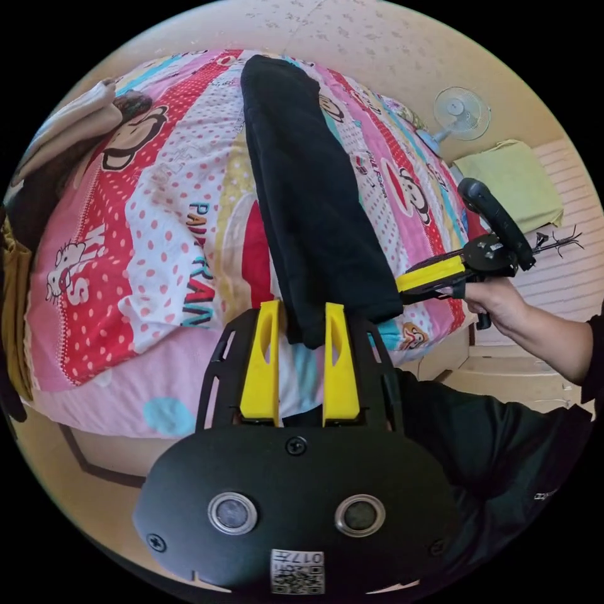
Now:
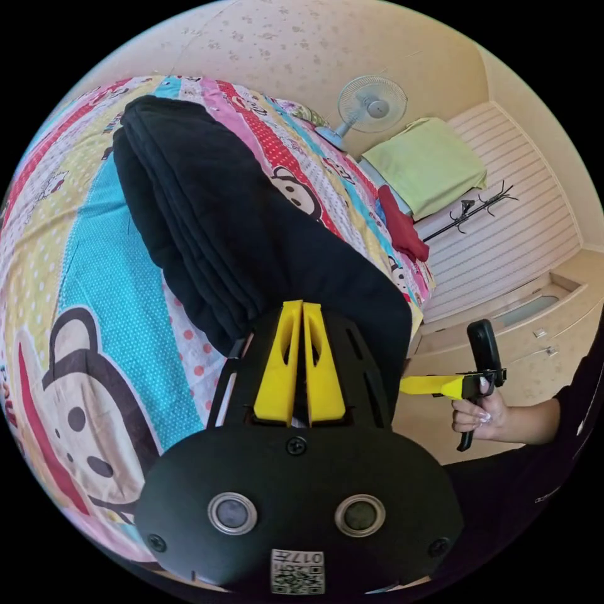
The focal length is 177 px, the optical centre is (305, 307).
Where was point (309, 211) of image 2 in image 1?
[420, 207]
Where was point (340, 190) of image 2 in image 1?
[438, 194]
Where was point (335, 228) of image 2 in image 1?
[435, 226]
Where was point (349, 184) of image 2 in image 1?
[444, 191]
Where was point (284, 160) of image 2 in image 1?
[405, 163]
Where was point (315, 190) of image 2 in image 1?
[424, 192]
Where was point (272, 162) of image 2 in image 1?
[397, 162]
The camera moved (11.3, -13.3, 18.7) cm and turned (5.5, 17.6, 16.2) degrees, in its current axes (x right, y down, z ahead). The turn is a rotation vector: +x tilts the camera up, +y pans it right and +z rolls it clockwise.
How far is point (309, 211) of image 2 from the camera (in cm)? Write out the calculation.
Same point in image 1: (420, 207)
Lens distortion: too large to triangulate
Estimated depth ~ 37.1 cm
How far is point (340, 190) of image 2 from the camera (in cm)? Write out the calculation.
Same point in image 1: (438, 194)
Lens distortion: too large to triangulate
Estimated depth ~ 56.9 cm
